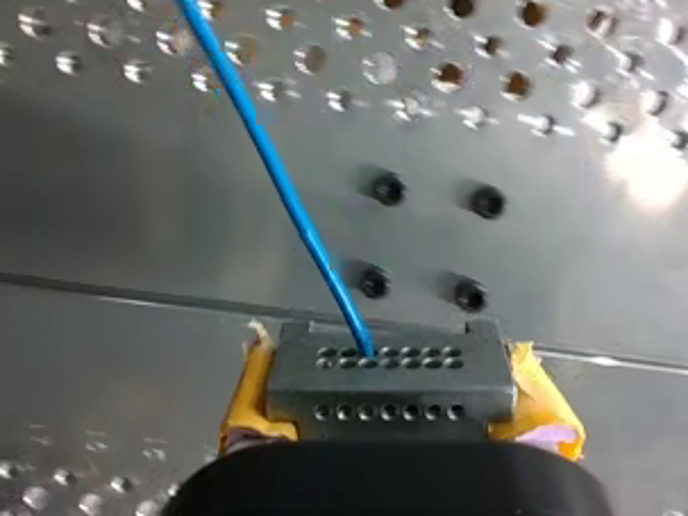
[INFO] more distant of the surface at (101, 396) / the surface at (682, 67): the surface at (101, 396)
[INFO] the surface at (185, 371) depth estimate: 23 centimeters
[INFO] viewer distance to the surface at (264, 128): 21 centimeters
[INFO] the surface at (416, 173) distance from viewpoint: 21 centimeters
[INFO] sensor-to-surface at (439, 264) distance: 21 centimeters
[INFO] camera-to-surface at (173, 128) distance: 21 centimeters
